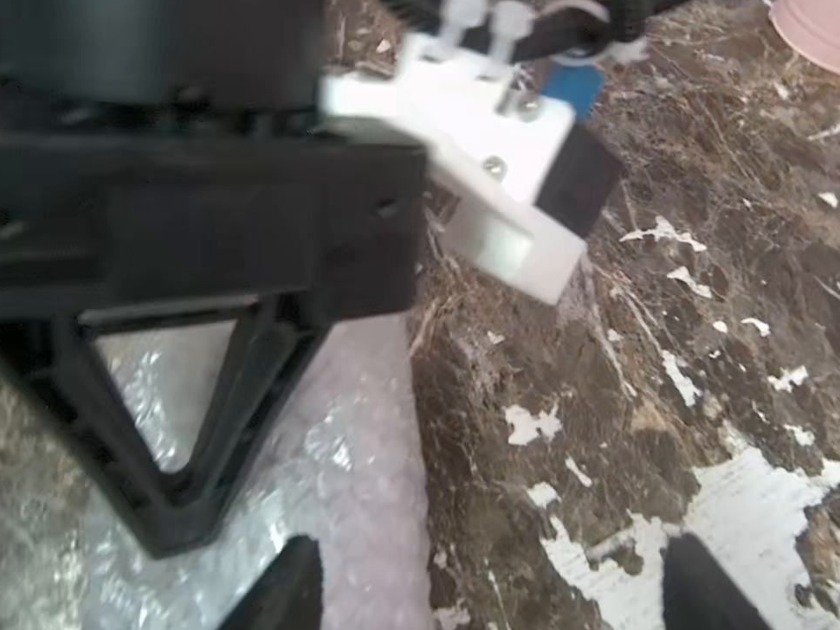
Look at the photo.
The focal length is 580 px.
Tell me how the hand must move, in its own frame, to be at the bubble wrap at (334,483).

left: 4.1 cm / down: 3.4 cm / forward: 4.6 cm

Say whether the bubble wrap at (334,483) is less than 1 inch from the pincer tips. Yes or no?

no

